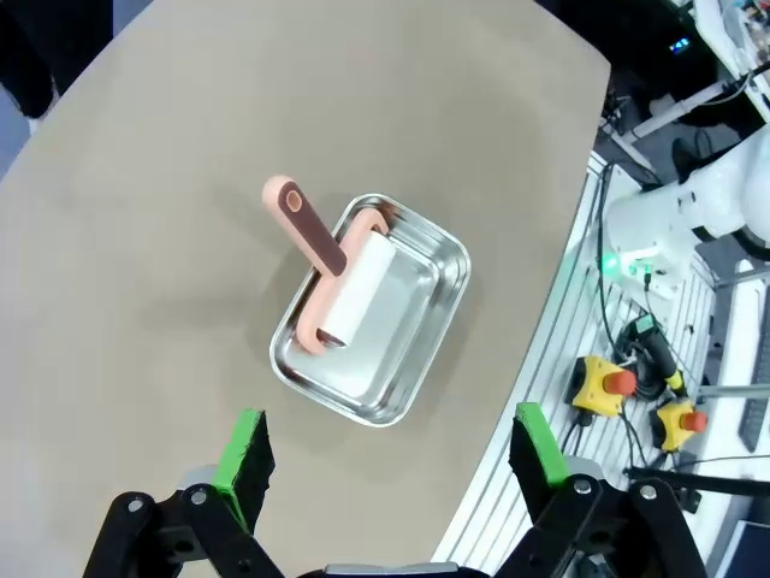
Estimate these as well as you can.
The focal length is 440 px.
Ranking the pink handle at (284, 199) and the cleaning roller by depth, the farther comes out as the cleaning roller.
The span of the pink handle at (284, 199) from edge to edge is 24 mm.
